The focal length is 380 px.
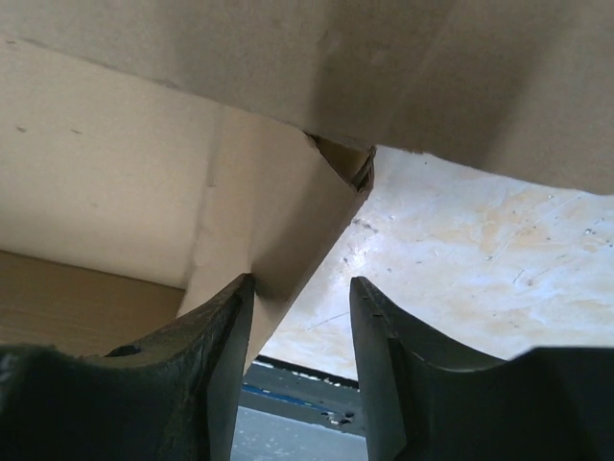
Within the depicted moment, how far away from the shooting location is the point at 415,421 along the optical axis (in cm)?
6.2

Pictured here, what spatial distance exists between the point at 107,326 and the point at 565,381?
0.744 feet

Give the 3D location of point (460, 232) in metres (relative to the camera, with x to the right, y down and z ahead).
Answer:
(0.073, 0.000, 0.177)

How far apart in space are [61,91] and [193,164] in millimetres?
56

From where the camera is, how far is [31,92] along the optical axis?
14.9cm

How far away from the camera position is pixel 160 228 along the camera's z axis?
0.662 ft

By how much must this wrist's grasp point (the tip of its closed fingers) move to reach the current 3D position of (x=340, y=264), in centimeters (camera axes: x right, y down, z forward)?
(2.2, -0.3, 6.0)

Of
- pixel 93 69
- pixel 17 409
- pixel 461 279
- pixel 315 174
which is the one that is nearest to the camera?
pixel 17 409

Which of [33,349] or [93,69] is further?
[93,69]

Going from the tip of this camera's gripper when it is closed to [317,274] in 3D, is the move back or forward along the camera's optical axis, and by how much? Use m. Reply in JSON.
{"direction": "forward", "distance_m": 0.070}

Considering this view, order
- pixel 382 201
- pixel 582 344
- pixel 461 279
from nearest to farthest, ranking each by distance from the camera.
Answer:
pixel 382 201, pixel 461 279, pixel 582 344

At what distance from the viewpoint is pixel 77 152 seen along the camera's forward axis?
16.8cm

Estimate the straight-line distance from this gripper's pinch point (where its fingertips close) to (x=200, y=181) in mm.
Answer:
68

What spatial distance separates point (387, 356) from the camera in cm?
8.0

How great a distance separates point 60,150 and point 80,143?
1.2 cm

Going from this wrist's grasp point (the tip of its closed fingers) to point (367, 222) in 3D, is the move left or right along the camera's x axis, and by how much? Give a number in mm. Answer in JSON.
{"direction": "right", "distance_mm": 33}

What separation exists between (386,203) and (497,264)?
69mm

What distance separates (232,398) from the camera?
10.6cm

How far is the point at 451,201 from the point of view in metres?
0.16

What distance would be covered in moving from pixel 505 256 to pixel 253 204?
12.6 centimetres

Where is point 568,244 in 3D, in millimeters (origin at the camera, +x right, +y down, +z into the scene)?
(120, 5, 171)

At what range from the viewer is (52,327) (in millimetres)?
203

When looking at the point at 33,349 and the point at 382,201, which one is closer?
the point at 33,349

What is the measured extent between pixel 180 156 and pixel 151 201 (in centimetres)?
3.7

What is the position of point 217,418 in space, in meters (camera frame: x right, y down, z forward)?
(-0.021, 0.043, 0.086)

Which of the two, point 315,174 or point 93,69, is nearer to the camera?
point 315,174

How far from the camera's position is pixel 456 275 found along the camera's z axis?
20.0 cm
